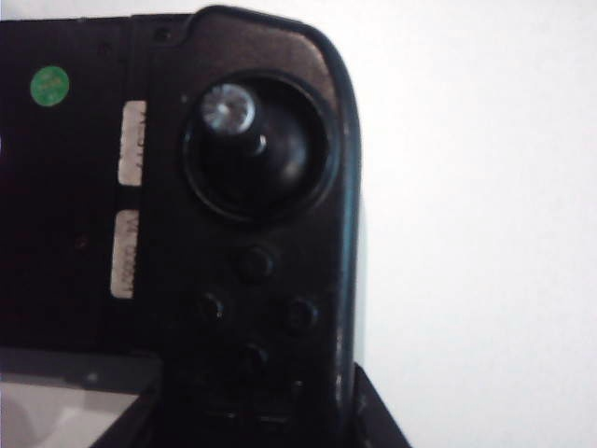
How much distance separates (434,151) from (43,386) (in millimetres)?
139

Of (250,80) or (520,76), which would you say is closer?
(250,80)

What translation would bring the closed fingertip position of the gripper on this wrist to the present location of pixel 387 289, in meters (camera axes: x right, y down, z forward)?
(0.033, -0.018, 0.026)

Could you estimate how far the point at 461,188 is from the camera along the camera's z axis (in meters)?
0.12

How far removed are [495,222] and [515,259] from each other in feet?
0.04

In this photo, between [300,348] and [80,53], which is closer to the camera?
[300,348]

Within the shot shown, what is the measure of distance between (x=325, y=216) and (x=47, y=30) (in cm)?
8.3

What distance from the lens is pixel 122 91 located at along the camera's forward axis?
0.326 feet

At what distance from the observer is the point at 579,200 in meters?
0.12

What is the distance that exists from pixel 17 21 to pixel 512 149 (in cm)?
13.2

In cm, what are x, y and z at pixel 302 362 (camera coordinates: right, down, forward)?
(0.0, 2.6, 8.0)

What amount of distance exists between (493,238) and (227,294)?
77 mm

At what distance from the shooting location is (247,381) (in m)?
0.08

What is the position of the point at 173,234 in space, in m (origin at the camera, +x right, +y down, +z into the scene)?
(-0.026, 0.002, 0.086)

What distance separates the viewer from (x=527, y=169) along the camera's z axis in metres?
0.12

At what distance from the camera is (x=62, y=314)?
0.321 ft

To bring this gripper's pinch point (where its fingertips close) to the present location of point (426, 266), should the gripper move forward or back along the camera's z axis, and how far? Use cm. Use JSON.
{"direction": "forward", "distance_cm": 2.5}

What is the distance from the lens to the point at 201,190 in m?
0.08

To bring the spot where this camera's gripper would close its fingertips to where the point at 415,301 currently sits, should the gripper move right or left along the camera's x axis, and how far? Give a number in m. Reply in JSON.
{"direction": "right", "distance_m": 0.041}

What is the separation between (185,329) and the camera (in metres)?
0.08

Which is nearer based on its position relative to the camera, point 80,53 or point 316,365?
point 316,365

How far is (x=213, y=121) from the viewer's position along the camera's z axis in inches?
2.50

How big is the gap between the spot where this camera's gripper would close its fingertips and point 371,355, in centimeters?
3.9

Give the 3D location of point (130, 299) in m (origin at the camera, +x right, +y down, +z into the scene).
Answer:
(-0.039, 0.017, 0.096)
